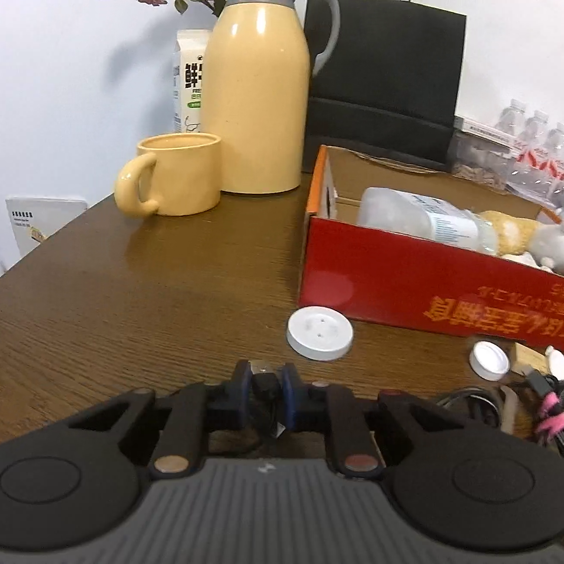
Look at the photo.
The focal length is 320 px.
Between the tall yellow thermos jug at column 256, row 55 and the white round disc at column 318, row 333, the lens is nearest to the white round disc.
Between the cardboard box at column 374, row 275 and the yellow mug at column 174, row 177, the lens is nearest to the cardboard box.
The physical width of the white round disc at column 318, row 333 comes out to 4 cm.
